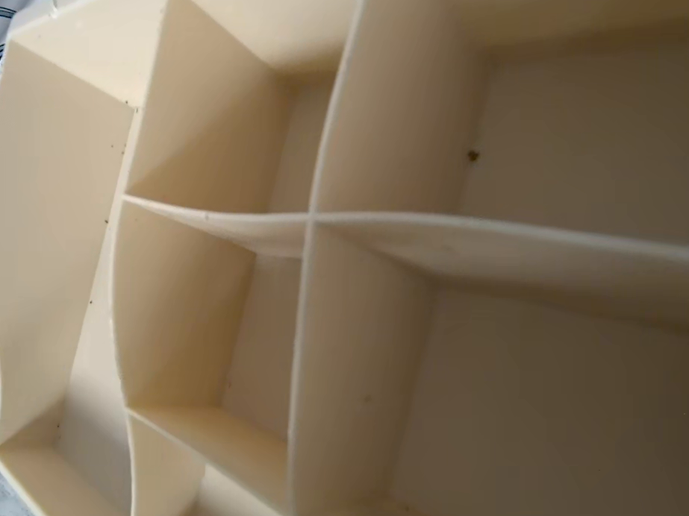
What is the true 3D distance from point (643, 163) to point (34, 362) (metres)?
=> About 0.196 meters
Looking at this photo, what's the depth of point (90, 325) (metres)?
=> About 0.192 meters
How much extra distance from the camera does point (44, 362) have compared with point (643, 163) (metres)?
=> About 0.059 meters
Depth to point (34, 362), please. Answer in metres.
=> About 0.178 meters
Can you tell how far point (33, 338) is from the camera (metres)?
=> About 0.176 meters
Looking at this photo, what's the depth of point (41, 397) (metres)?
=> About 0.182 meters
depth of point (79, 404)
Answer in metres.
=> About 0.187 meters
